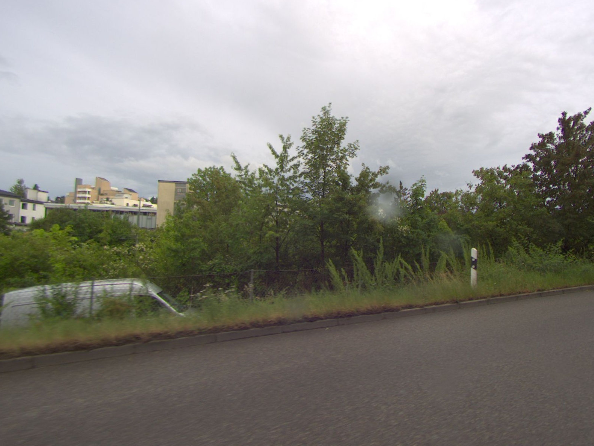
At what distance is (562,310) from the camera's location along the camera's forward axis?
7.05 metres

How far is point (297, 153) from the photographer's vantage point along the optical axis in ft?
45.9

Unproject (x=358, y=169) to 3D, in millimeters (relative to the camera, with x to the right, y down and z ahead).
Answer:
(2265, -1895, 13546)

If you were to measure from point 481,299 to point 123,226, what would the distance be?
178ft

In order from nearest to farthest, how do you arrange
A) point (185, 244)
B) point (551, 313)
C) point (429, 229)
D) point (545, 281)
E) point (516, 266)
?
point (551, 313)
point (545, 281)
point (516, 266)
point (429, 229)
point (185, 244)

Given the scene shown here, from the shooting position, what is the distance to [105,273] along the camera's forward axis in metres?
14.9

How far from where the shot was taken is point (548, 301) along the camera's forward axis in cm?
788

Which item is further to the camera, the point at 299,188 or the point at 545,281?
the point at 299,188

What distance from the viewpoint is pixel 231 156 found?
15.0 metres

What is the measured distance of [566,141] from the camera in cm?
1536

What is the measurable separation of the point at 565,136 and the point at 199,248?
16251 millimetres

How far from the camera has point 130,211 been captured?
63863 millimetres

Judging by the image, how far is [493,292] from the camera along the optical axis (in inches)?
326

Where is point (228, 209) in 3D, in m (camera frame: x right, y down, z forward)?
(-3.27, -0.65, 17.83)

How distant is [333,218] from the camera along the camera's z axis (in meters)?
13.1

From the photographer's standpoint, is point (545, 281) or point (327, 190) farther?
point (327, 190)

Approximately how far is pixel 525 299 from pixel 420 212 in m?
7.65

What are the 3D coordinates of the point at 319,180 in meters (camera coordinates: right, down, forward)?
(0.89, -1.56, 14.27)

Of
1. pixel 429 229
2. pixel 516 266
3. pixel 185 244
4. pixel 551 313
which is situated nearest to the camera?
pixel 551 313

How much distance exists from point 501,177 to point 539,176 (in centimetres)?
206

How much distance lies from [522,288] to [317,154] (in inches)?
361

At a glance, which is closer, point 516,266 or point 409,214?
point 516,266

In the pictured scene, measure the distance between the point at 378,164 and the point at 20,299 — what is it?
11968mm
